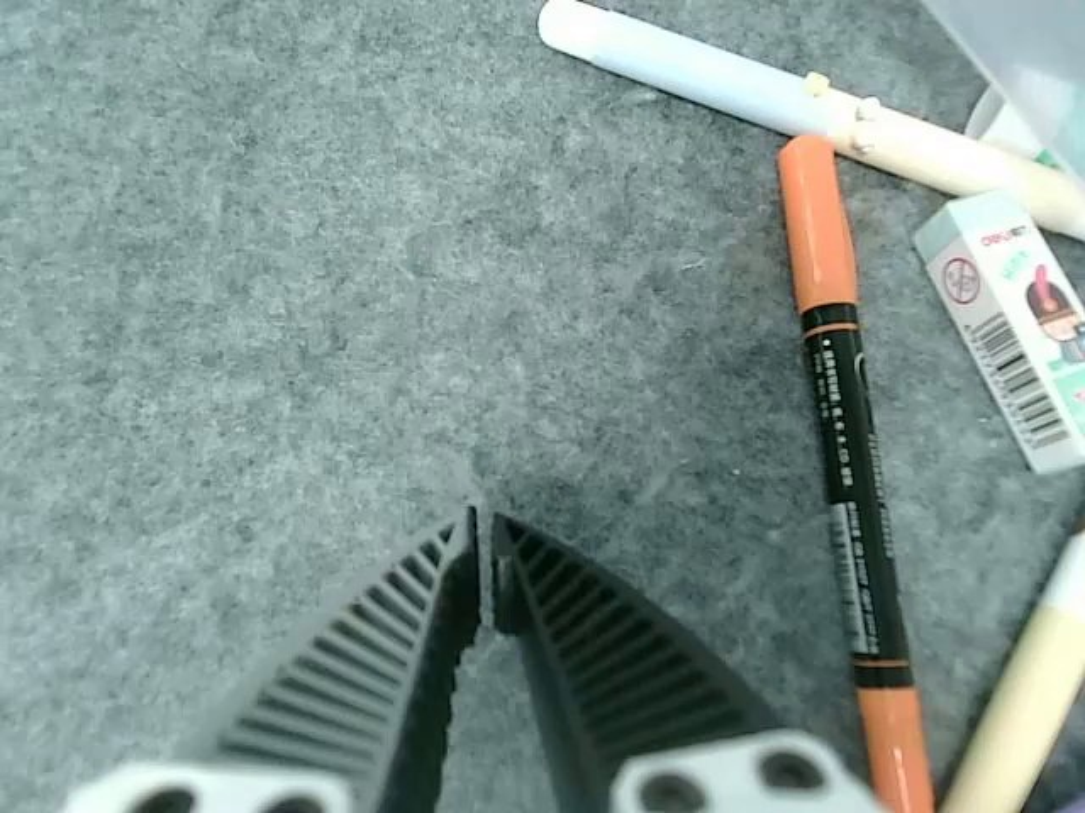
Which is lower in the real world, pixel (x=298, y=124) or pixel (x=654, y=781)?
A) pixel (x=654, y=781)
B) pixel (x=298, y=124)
B) pixel (x=298, y=124)
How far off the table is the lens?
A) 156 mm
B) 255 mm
A) 156 mm
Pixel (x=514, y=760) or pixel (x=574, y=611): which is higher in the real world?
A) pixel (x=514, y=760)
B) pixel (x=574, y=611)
B) pixel (x=574, y=611)
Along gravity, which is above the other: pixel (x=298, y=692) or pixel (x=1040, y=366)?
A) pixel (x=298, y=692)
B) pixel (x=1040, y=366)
A) pixel (x=298, y=692)
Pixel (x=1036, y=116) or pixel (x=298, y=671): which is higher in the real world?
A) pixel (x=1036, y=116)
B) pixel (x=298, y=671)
B) pixel (x=298, y=671)
